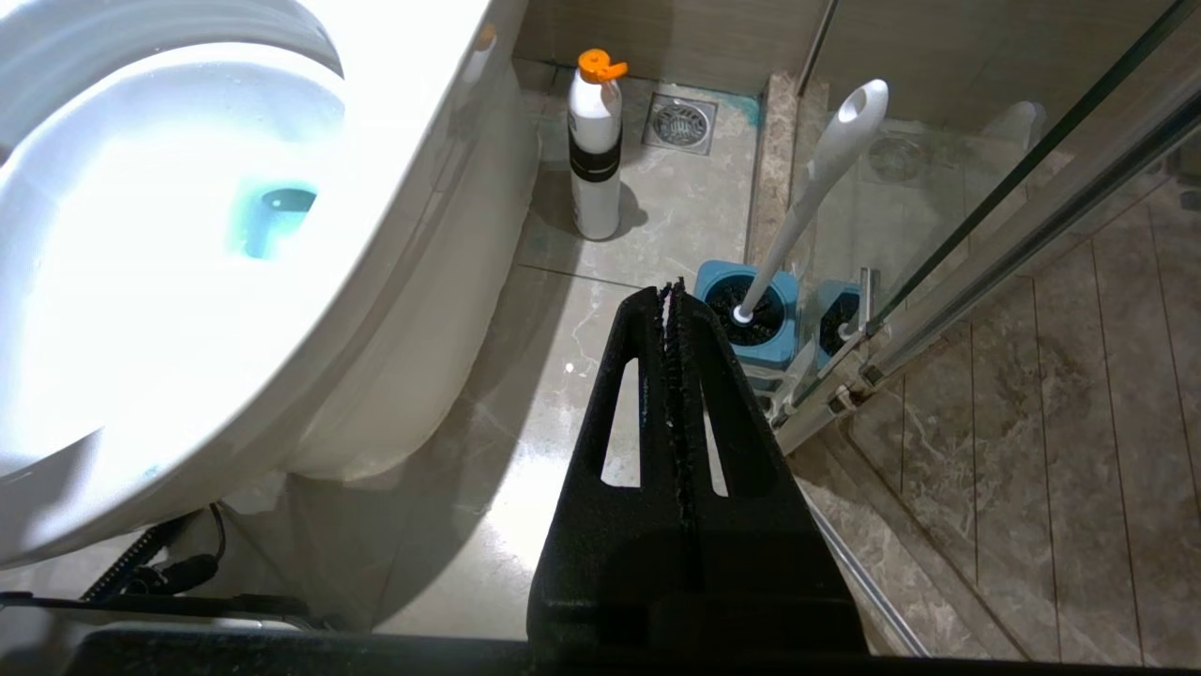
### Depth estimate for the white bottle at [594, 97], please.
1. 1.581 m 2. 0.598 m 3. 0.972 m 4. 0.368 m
2. 0.598 m

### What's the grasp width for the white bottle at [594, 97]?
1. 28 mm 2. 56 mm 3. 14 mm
2. 56 mm

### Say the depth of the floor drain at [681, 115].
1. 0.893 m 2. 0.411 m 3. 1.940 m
1. 0.893 m

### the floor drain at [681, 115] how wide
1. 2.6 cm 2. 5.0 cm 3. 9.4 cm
3. 9.4 cm

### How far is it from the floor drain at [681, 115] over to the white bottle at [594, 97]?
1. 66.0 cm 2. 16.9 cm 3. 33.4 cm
3. 33.4 cm

